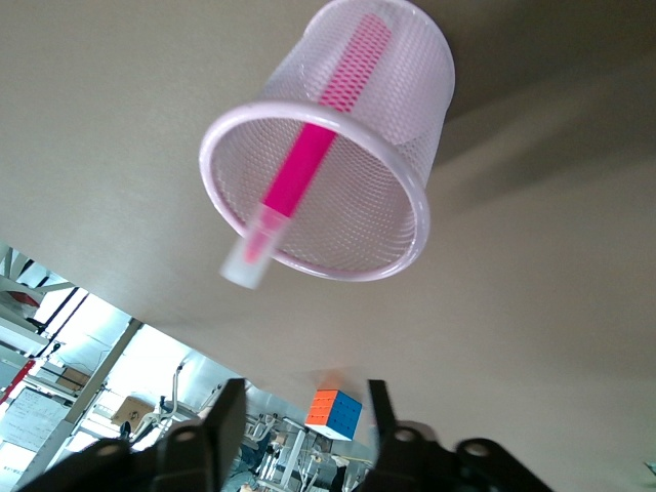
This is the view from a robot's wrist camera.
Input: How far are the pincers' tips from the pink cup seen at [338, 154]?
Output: 12.7 centimeters.
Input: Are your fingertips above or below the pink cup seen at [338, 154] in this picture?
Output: Below.
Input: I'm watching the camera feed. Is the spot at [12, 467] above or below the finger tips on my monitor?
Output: Below.
